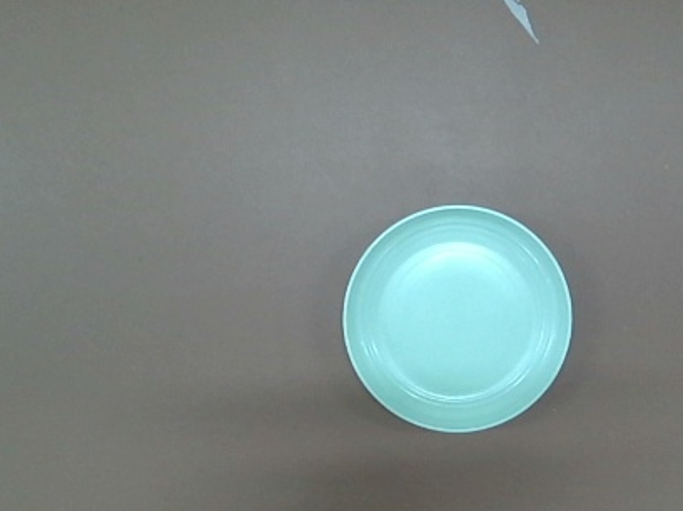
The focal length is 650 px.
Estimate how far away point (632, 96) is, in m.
0.560
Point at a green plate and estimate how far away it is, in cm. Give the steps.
Location: (460, 306)
Opposite edges: (344, 318), (570, 318)
Size in pixels = 570 - 344 = 226 px
True size: about 19.5 cm
Depth = focal length * true size / size in pixels = 650 * 19.5 / 226 = 56.1 cm
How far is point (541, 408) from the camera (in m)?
0.598
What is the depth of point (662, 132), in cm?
56.5
